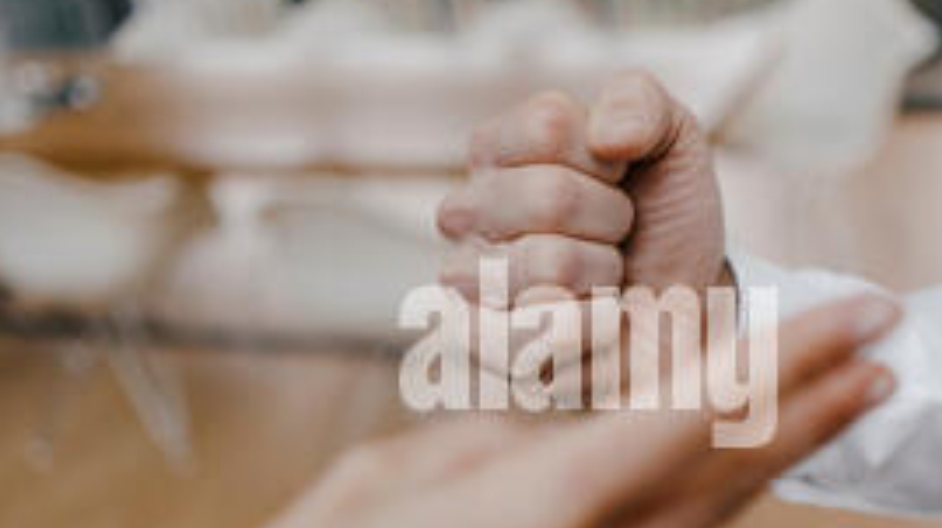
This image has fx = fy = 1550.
What distance separates the white chair at pixel (85, 274) from the camera?
[a] 2.55 meters [b] 3.66 meters [c] 5.25 meters
Answer:
[b] 3.66 meters
Let me know the length of the white chair at pixel (85, 274).
[a] 0.80 meters [b] 7.19 meters [c] 3.46 meters [d] 1.66 meters
Answer:
[a] 0.80 meters
